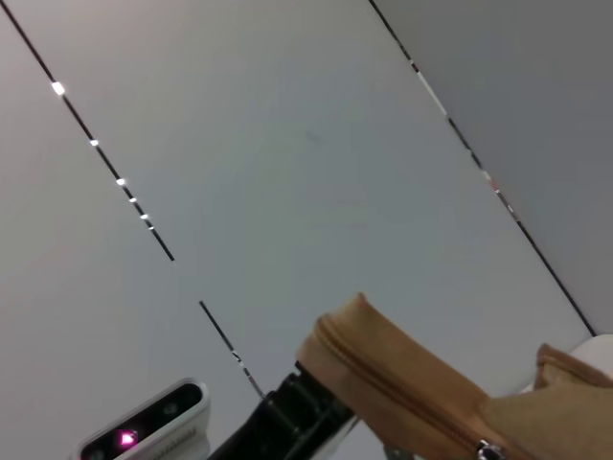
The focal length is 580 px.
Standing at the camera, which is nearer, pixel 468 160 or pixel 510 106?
pixel 510 106

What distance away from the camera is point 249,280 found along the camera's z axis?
29.34 inches

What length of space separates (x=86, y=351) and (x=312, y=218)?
1.063 feet

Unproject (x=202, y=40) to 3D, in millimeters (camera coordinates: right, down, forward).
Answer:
(-145, -250, 766)

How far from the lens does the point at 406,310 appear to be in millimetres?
766

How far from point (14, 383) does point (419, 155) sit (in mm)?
579

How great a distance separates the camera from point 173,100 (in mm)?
754

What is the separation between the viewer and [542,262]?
0.792 meters

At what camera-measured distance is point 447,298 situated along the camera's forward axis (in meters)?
0.773

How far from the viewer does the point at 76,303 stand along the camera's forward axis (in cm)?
71.7

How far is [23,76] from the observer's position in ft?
2.417

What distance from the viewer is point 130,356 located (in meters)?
0.720

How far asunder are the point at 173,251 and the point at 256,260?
104 mm

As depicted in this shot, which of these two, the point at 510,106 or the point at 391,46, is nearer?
the point at 510,106

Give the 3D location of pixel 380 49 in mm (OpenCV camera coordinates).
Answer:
(92, -246, 789)

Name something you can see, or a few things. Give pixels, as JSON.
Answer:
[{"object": "zipper", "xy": [403, 393]}]

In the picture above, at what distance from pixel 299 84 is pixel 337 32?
90mm
